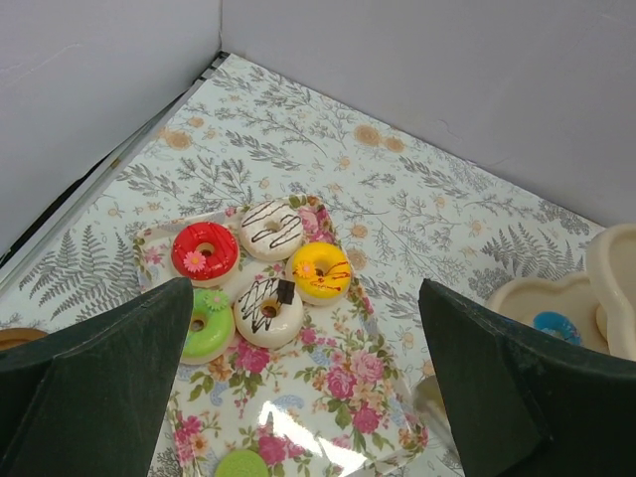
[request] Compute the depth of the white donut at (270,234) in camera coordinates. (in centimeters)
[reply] 40.5 centimeters from the camera.
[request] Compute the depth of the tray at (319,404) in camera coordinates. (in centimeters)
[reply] 36.4 centimeters from the camera.
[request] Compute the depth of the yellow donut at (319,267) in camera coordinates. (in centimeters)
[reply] 40.8 centimeters from the camera.
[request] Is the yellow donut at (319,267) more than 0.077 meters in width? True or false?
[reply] False
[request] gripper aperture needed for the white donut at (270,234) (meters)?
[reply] Around 0.066 meters, I'd say.
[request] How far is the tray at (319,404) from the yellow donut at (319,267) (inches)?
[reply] It's about 5.2 inches.
